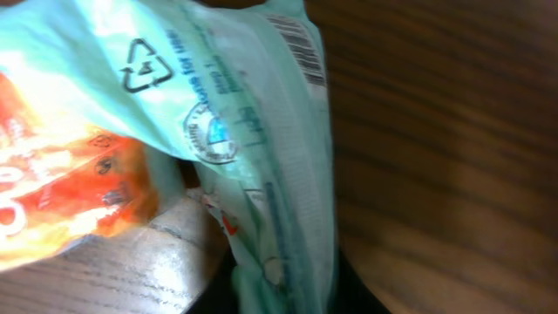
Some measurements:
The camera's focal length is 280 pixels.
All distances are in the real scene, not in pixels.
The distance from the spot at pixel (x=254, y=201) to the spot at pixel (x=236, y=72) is 1.2 in.
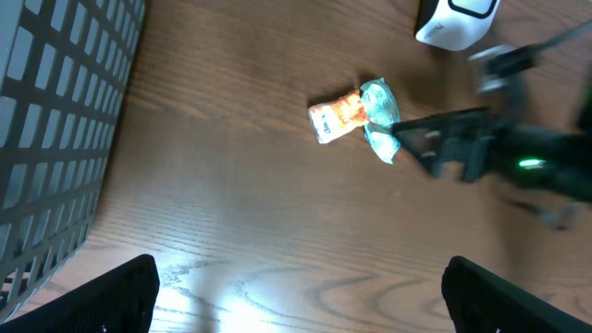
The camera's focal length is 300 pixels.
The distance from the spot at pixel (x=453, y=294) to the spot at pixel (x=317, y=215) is 13.6 in.
